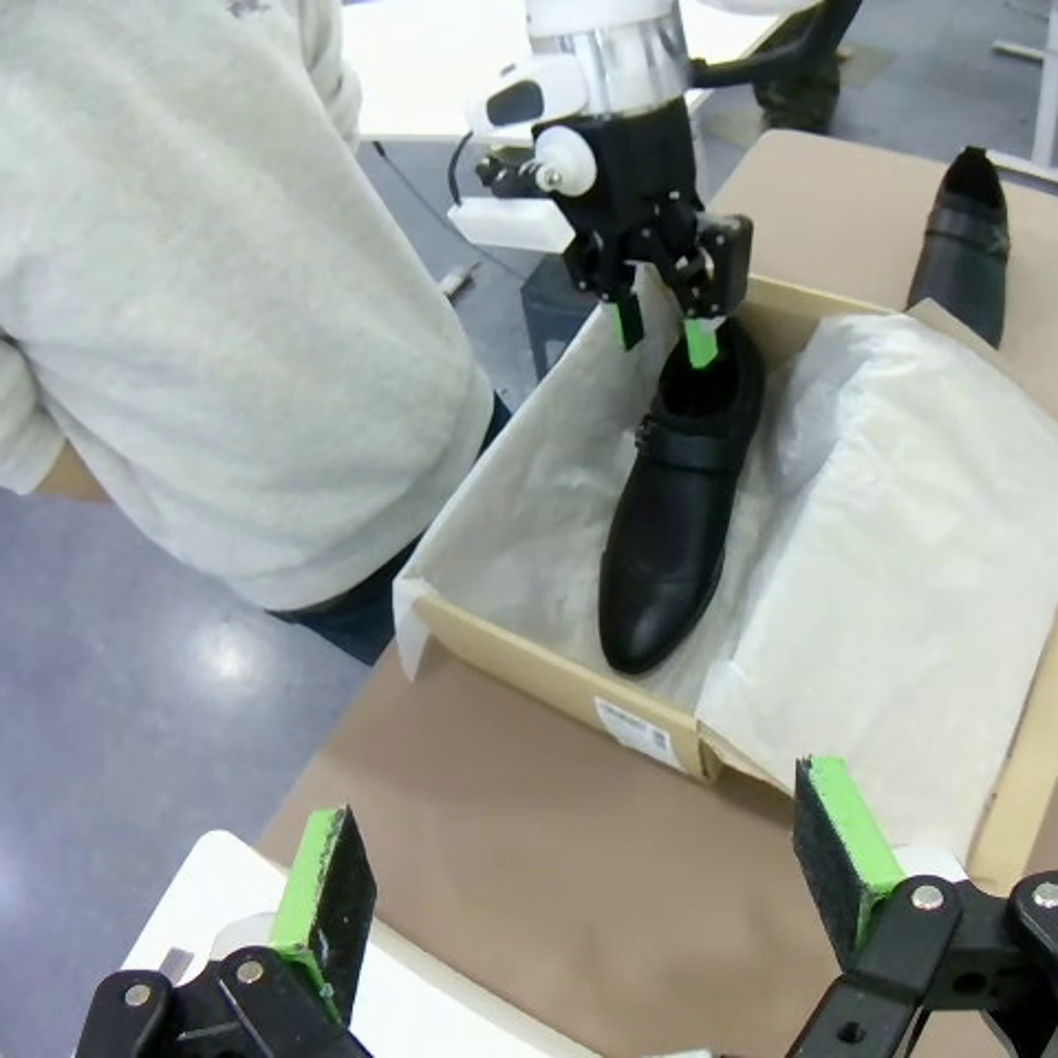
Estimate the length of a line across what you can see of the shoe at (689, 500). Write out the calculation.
True span ≈ 7.4 cm
Endpoints: (627, 483), (729, 512)
Span in the image = sqrt((729 - 627)^2 + (512 - 483)^2) = 106 px
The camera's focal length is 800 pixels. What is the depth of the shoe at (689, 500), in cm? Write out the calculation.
Depth = focal length * true span / span in the image = 800 * 7.4 / 106 = 55.8 cm
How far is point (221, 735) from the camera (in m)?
1.701
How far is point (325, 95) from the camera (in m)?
0.537
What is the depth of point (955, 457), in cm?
48.8
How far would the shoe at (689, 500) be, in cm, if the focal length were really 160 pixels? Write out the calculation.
Depth = focal length * true span / span in the image = 160 * 7.4 / 106 = 11.2 cm
